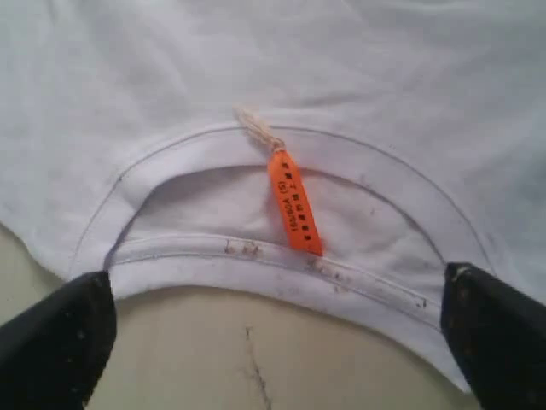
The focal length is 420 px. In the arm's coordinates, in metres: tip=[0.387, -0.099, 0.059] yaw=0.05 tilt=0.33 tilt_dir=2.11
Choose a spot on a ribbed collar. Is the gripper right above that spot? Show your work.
Ribbed collar: pixel (256, 266)
Going straight down, the gripper lands at: (300, 245)
Error right in the image ≈ -0.023 m
Error up in the image ≈ -0.013 m
Image right, in the arm's axes = (cos(yaw), sin(yaw)) = (cos(0.05), sin(0.05)) = (0.999, 0.050)
Image up, in the arm's axes = (-sin(yaw), cos(yaw)) = (-0.050, 0.999)
Move = error right * image right + error up * image up = -0.023 * (0.999, 0.050) + (-0.013) * (-0.050, 0.999) = (-0.022, -0.014) m
New position = tip + move = (0.387, -0.099) + (-0.022, -0.014) = (0.365, -0.113) m
Length of the move = sqrt((-0.022)^2 + (-0.014)^2) = 0.026 m
Lined up (within 0.02 m)? 0.026 >= 0.02, so no
